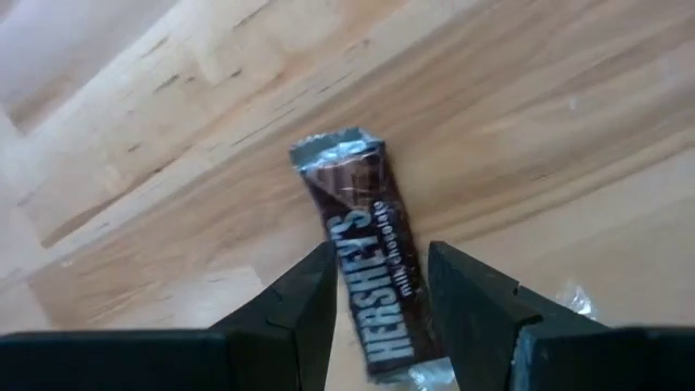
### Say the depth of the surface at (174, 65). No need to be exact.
Depth: 135 mm.

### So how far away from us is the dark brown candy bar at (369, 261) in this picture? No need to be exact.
Depth: 118 mm.

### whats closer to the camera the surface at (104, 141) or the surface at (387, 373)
The surface at (387, 373) is closer to the camera.

